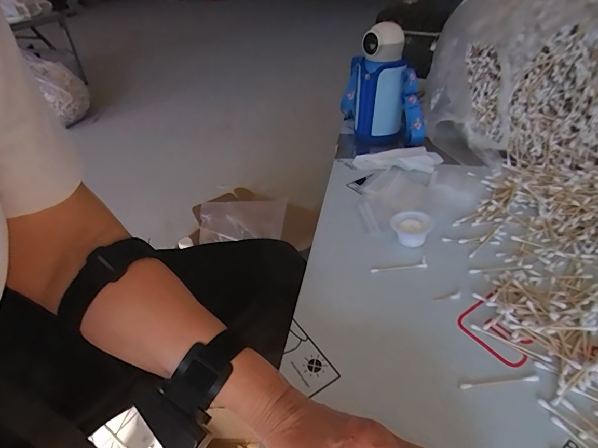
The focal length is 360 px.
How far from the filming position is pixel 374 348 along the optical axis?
0.365 meters

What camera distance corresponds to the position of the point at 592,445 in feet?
0.926

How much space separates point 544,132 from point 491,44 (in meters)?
0.175

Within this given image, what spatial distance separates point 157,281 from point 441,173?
508 mm

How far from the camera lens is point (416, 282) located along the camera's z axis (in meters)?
0.426

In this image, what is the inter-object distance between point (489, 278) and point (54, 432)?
1.492 ft

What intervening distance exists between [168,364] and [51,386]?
102 millimetres

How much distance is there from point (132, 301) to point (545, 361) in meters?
0.373

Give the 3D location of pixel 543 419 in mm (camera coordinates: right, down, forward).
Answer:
(206, 165, 302)

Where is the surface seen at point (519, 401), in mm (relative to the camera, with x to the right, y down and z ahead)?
(194, 156, 315)

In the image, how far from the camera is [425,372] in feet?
1.133

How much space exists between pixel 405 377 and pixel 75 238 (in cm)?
31.0

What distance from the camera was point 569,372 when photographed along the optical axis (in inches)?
12.82

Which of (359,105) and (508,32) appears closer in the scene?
(508,32)

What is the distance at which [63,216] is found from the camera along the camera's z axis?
247mm

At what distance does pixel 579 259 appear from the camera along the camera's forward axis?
17.18 inches

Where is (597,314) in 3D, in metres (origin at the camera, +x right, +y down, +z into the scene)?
(0.309, 0.094, 0.372)

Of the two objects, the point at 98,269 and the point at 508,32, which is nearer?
the point at 98,269

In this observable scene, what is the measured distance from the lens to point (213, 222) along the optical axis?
3.717ft

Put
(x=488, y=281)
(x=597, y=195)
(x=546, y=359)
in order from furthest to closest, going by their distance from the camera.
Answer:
1. (x=597, y=195)
2. (x=488, y=281)
3. (x=546, y=359)

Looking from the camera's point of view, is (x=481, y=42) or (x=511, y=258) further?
(x=481, y=42)

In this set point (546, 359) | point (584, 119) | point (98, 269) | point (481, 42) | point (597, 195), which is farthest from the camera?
point (481, 42)

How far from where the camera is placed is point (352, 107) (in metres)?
0.759
